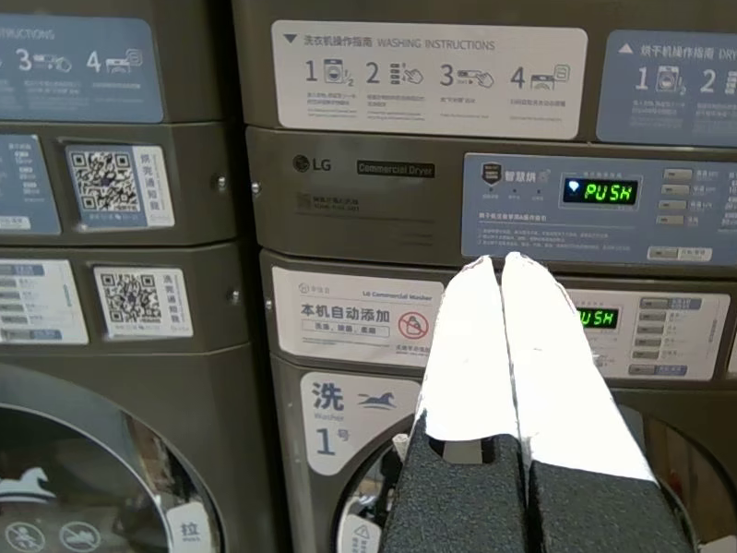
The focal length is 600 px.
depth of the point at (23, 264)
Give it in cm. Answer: roughly 71.1 cm
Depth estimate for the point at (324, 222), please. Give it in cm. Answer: roughly 63.0 cm
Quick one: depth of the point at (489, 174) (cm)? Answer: roughly 56.9 cm
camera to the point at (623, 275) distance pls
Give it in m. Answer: roughly 0.582 m
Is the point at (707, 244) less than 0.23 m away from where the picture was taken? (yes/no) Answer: no
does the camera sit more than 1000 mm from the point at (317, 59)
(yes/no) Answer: no
